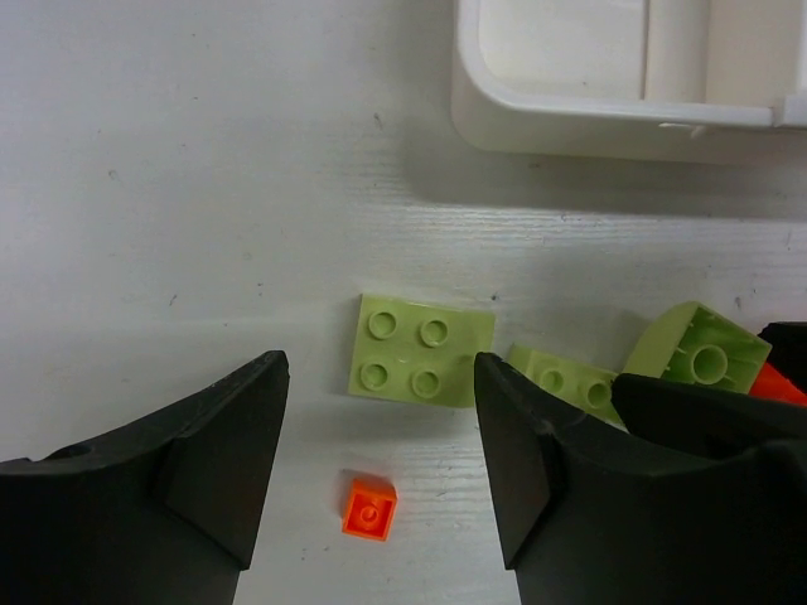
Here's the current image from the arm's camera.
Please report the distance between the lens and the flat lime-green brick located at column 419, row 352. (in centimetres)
15.3 cm
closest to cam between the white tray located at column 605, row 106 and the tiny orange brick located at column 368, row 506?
the white tray
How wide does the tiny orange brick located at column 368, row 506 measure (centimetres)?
1.6 cm
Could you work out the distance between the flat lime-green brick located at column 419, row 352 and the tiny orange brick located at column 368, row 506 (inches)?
2.2 in
